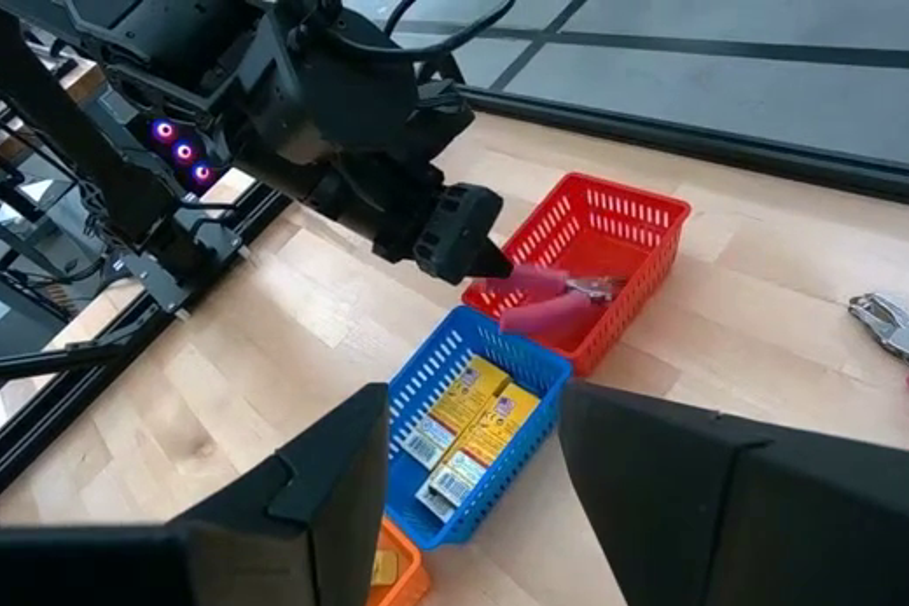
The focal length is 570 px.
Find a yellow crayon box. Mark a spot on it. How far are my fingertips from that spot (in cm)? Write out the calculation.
Where the fingertips would meet: pixel (482, 408), depth ≈ 10.9 cm
Yellow crayon box: pixel (483, 381), depth ≈ 45.3 cm
Ahead = object depth - fingertip depth = 45.3 - 10.9 = 34.4 cm
Right of the fingertips ≈ 3.4 cm
Down from the fingertips ≈ 3.7 cm
Straight-line distance = √(ahead² + right² + down²) = √(34.4² + 3.4² + 3.7²) = 34.8 cm
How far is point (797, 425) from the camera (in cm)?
35.8
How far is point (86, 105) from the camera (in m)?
1.652
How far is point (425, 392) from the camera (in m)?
0.456
